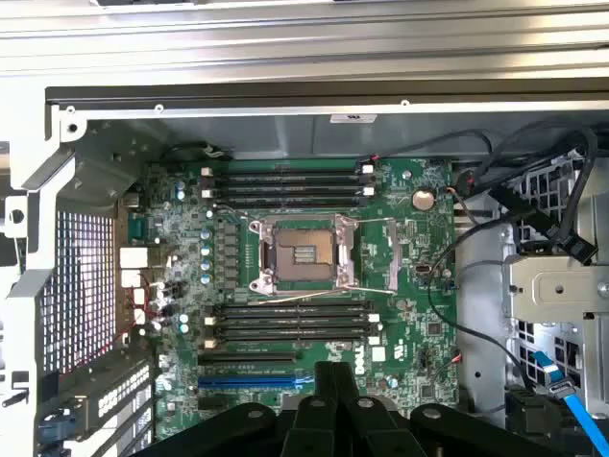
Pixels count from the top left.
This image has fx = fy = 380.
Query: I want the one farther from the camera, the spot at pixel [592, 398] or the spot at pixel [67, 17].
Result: The spot at pixel [67, 17].
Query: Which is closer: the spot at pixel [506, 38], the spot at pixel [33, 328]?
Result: The spot at pixel [33, 328].
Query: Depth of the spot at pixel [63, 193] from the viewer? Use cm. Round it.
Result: 23 cm.
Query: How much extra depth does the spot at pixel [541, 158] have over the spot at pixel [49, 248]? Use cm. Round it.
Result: 11 cm.
